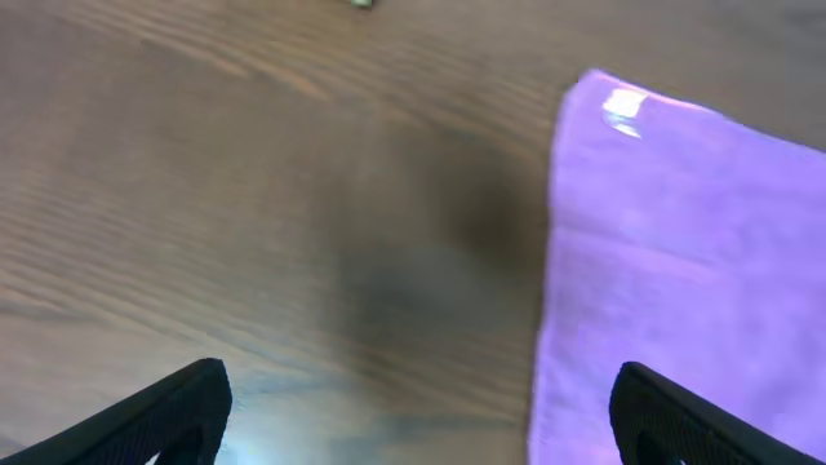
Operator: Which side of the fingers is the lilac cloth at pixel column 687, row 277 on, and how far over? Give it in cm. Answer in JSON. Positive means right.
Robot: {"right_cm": 19.0}
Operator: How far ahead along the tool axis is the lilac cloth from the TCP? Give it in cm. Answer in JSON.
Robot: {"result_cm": 17.8}
